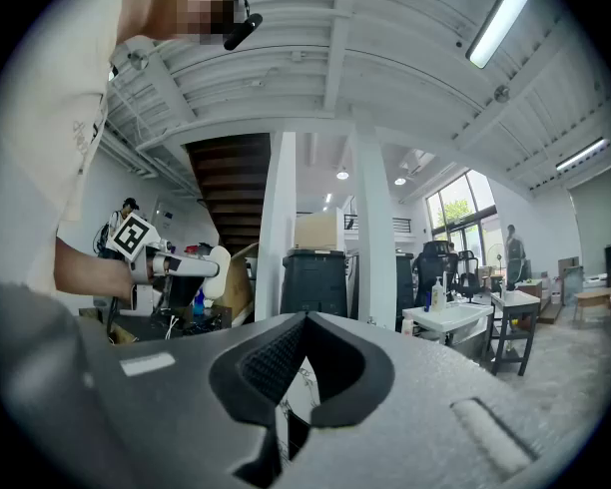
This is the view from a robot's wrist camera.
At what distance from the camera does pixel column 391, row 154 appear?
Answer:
452.2 centimetres
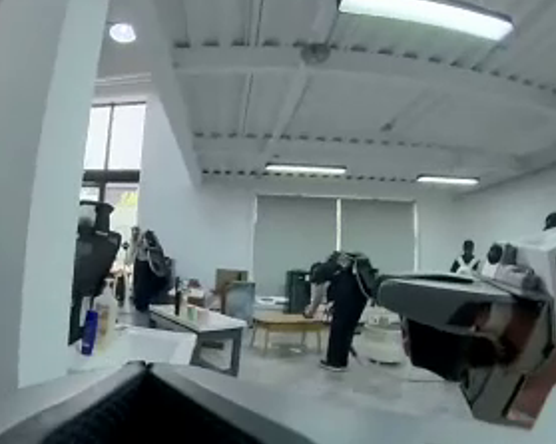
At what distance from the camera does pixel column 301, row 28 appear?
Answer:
212.0 centimetres
